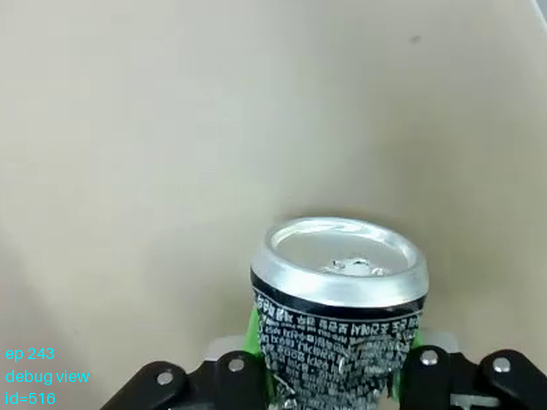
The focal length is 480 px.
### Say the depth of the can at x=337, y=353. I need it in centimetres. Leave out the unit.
11.0

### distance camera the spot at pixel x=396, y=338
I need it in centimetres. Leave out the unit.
11.0

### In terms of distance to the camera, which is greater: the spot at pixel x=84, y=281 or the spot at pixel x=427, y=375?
spot at pixel x=84, y=281

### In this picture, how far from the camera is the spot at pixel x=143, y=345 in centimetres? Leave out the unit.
19.0

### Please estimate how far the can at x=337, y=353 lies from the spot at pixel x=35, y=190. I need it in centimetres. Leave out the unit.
13.7

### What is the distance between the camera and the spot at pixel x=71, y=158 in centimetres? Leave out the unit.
17.4

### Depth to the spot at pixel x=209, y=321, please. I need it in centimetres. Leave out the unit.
18.4

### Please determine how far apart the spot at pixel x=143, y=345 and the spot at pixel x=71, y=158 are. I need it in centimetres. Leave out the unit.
8.1

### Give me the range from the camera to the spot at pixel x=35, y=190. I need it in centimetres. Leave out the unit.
17.9

